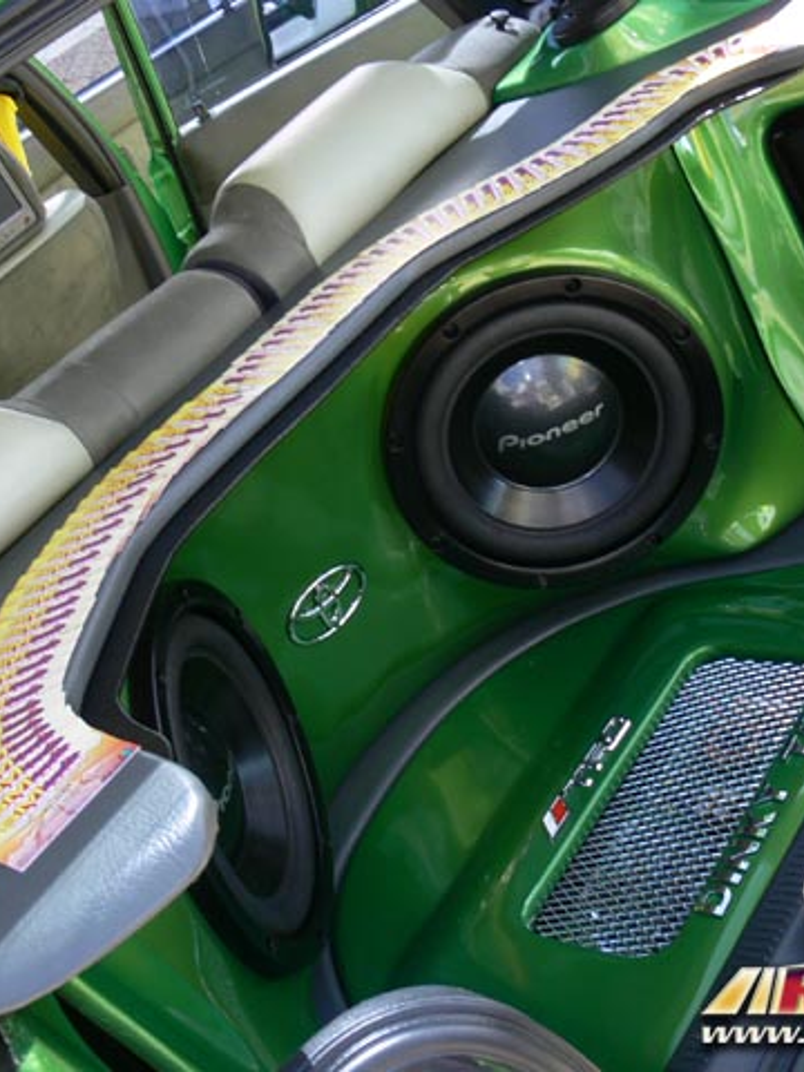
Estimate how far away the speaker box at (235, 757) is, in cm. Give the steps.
Endpoints: (173, 589), (299, 968)
Actual size: about 31.7 cm
Size in the image = sqrt((299 - 173)^2 + (968 - 589)^2) = 399 px
Focal length: about 1450 px
Distance = focal length * actual size / size in the image = 1450 * 31.7 / 399 = 115.2 cm
